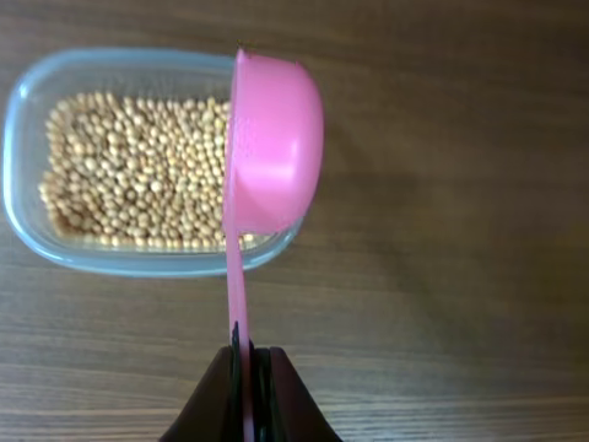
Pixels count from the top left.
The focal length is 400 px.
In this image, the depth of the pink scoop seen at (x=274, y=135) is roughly 0.13 m.
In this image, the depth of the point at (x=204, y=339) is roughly 0.28 m.
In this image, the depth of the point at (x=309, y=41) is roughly 0.31 m.
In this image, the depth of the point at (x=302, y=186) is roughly 0.14 m.
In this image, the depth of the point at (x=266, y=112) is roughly 0.13 m.
